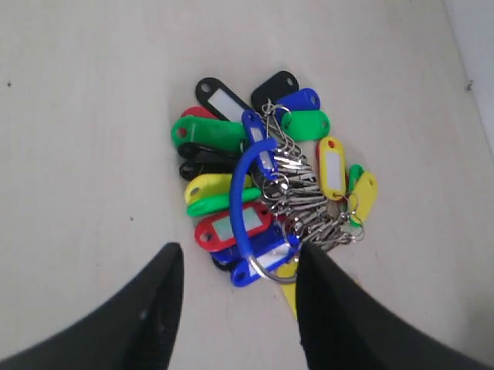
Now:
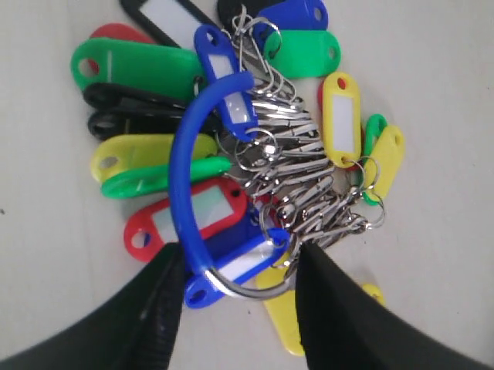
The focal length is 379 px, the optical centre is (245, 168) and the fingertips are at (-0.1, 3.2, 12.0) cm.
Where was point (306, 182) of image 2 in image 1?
[309, 209]
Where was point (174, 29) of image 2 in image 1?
[227, 112]
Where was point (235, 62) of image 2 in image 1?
[264, 131]
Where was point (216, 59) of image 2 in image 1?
[254, 130]
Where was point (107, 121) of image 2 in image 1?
[191, 166]
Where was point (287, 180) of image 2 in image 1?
[296, 207]
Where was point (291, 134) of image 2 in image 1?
[298, 178]
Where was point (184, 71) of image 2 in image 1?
[235, 135]
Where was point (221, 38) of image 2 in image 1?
[256, 118]
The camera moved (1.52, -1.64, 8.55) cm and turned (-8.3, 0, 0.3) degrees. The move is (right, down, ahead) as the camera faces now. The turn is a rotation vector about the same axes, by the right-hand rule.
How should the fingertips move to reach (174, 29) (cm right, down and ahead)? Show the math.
In image 1: (227, 112)
Lens distortion: small
Corrected for the turn = (227, 112) rotated by (8.3, 0, -0.3) degrees = (226, 54)
Disparity in x = 226 − 174 = 52 px
Pixels from centre = 226 − 245 = -19 px
Depth = (focal length × move right − pixels from centre × move ahead) ÷ disparity = (379 × 1.52 − (-19) × 8.55) ÷ 52 = (576.08 − (-162.45)) ÷ 52 = 738.53 ÷ 52 = 14.2 cm
Right of the camera = (x − centre x) × depth ÷ focal length = (174 − 245) × 14.2 ÷ 379 = -2.7 cm
Down from the camera = (y − centre y) × depth ÷ focal length = (29 − 168) × 14.2 ÷ 379 = -5.2 cm
Offset = (right, down, depth) − fingertips = (-2.7, -5.2, 14.2) − (-0.1, 3.2, 12.0) = (-2.6, -8.4, 2.2) cm
Between the fingers? no
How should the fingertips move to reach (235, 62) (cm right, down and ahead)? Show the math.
In image 1: (264, 131)
Lens distortion: small
Corrected for the turn = (264, 131) rotated by (8.3, 0, -0.3) degrees = (264, 74)
Disparity in x = 264 − 235 = 29 px
Pixels from centre = 264 − 245 = 19 px
Depth = (focal length × move right − pixels from centre × move ahead) ÷ disparity = (379 × 1.52 − 19 × 8.55) ÷ 29 = (576.08 − 162.45) ÷ 29 = 413.63 ÷ 29 = 14.3 cm
Right of the camera = (x − centre x) × depth ÷ focal length = (235 − 245) × 14.3 ÷ 379 = -0.4 cm
Down from the camera = (y − centre y) × depth ÷ focal length = (62 − 168) × 14.3 ÷ 379 = -4.0 cm
Offset = (right, down, depth) − fingertips = (-0.4, -4.0, 14.3) − (-0.1, 3.2, 12.0) = (-0.3, -7.2, 2.3) cm
Between the fingers? no
